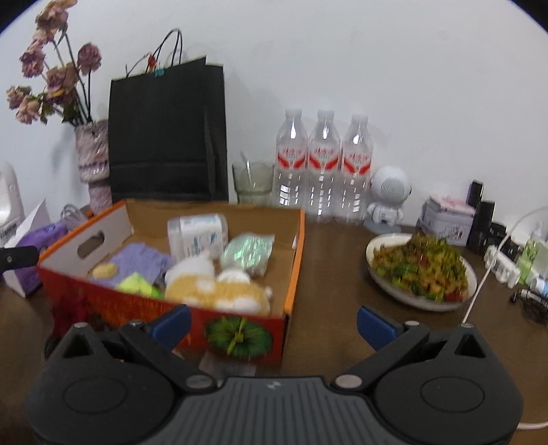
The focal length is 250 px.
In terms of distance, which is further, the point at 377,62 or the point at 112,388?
the point at 377,62

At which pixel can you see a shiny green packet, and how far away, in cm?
[248, 253], 30.8 cm

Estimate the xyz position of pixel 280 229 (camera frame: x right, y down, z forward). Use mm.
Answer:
(8, -27, 397)

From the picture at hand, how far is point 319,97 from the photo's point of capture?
448 millimetres

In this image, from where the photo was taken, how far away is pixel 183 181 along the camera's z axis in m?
0.459

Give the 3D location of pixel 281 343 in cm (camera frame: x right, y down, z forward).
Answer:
(0.5, 7.9, 19.6)

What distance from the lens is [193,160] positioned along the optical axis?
0.436 meters

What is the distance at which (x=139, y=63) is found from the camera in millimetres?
411

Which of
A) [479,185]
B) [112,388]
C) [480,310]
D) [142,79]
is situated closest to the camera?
[112,388]

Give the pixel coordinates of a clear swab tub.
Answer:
[197, 234]

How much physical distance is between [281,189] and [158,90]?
0.326 m

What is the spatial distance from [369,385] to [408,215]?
562mm

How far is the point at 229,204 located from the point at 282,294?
0.548 feet

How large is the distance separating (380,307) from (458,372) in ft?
0.852

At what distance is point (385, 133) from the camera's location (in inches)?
17.98

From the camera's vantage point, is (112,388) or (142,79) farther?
(142,79)

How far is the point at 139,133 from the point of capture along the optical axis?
0.429 metres

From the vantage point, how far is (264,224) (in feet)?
1.298

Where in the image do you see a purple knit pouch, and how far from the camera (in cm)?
[144, 260], 32.5 cm

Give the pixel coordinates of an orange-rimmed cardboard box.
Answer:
(298, 246)

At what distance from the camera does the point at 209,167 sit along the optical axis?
440 mm
